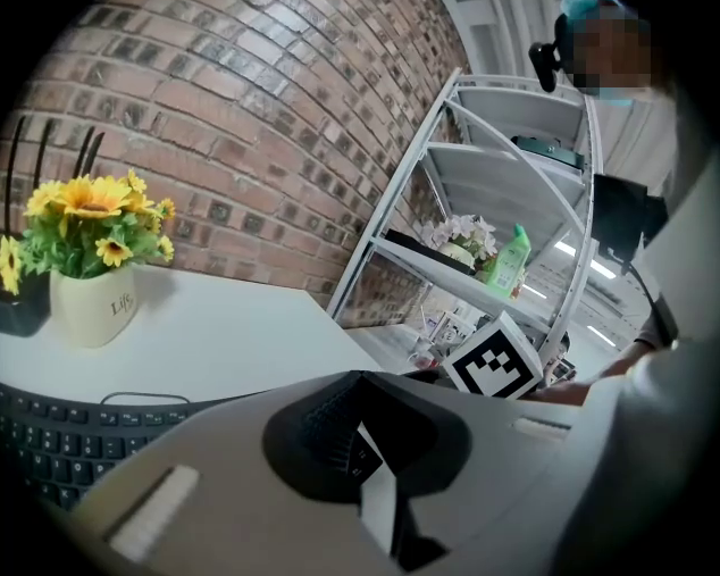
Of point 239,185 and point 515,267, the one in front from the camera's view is point 239,185.
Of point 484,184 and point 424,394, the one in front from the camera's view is point 424,394.
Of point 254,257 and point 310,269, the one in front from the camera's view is point 254,257.
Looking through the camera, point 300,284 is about 0.525 m away.
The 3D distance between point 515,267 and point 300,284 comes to 0.640 m.
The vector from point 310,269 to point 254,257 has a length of 0.178 m.
